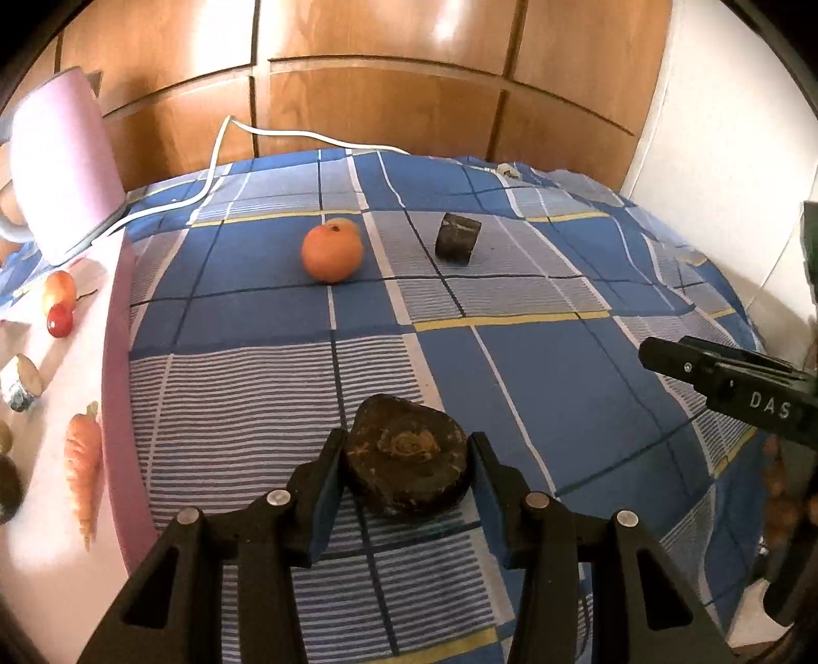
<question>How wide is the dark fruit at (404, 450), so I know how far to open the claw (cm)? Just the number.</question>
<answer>4.2</answer>
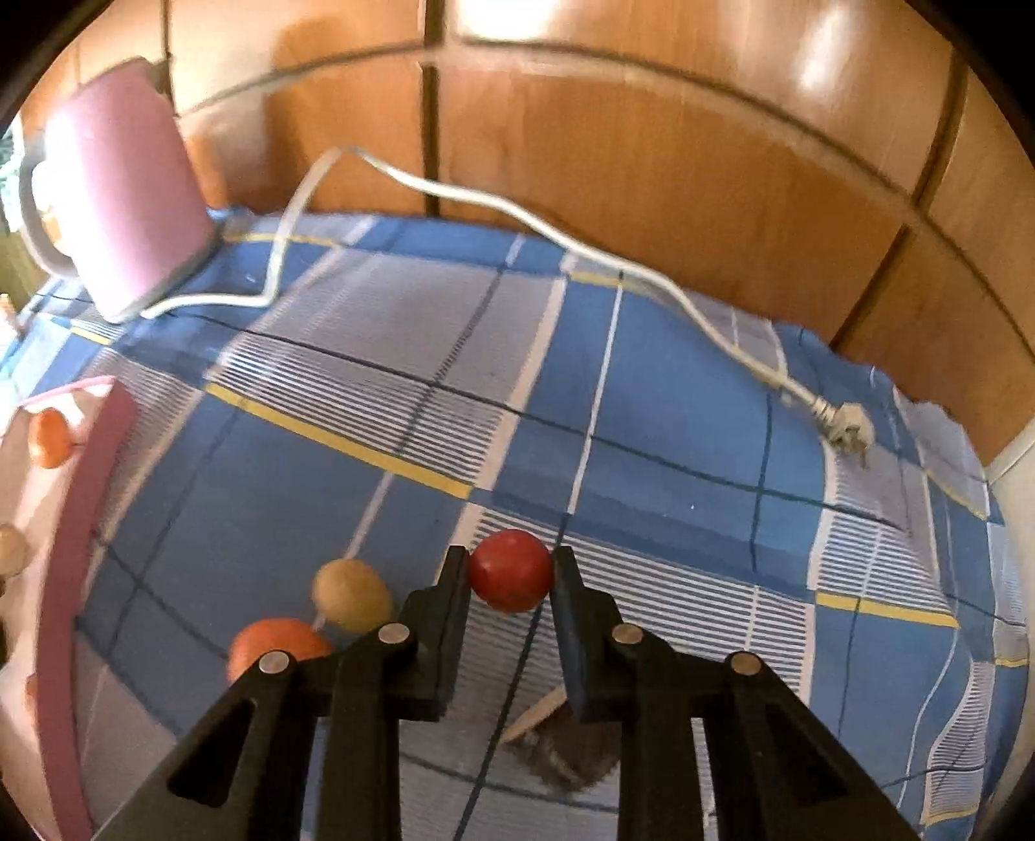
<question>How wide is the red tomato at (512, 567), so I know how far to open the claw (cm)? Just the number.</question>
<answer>2.3</answer>
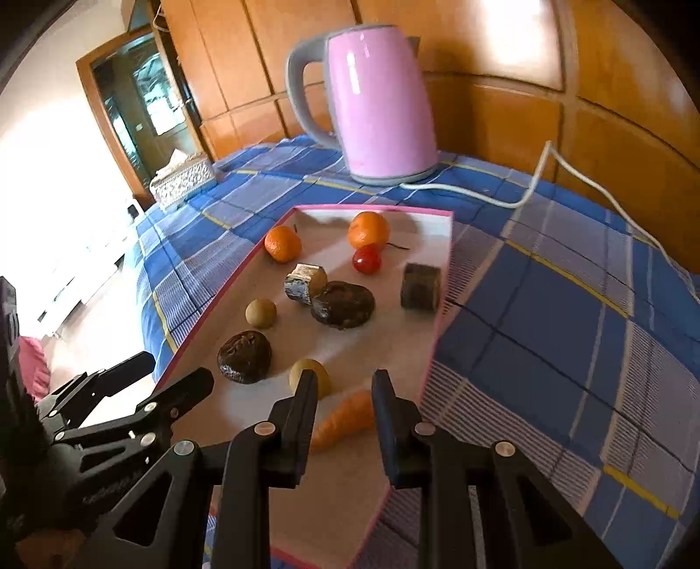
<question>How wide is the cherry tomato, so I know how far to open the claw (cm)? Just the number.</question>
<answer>2.4</answer>
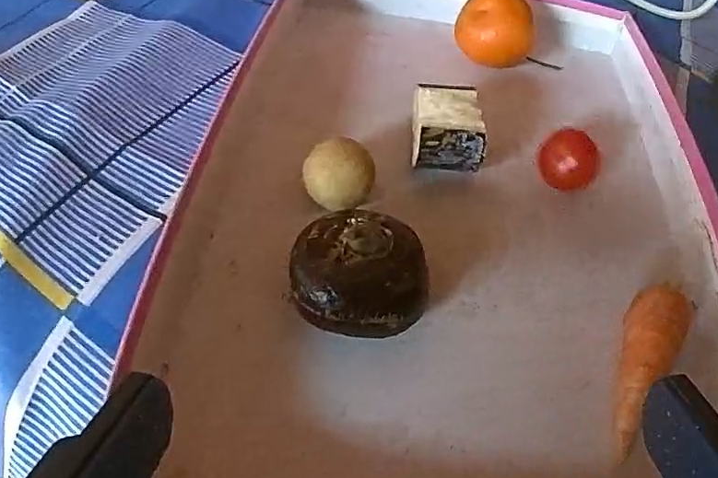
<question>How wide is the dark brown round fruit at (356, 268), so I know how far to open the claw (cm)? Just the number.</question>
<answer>4.0</answer>
